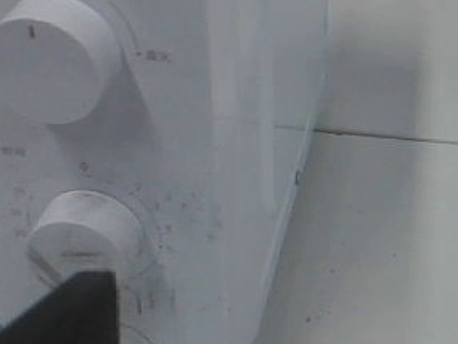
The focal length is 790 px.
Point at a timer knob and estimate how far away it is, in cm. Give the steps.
Position in the image: (53, 53)
Endpoints: (9, 105), (91, 7)
Size in the image = √((91 − 9)² + (105 − 7)²) = 128 px
Actual size ≈ 4.0 cm
Depth = focal length × actual size ÷ size in the image = 790 × 4.0 ÷ 128 = 24.7 cm
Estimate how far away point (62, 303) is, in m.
0.102
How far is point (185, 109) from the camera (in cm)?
26.3
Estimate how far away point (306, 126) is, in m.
0.496
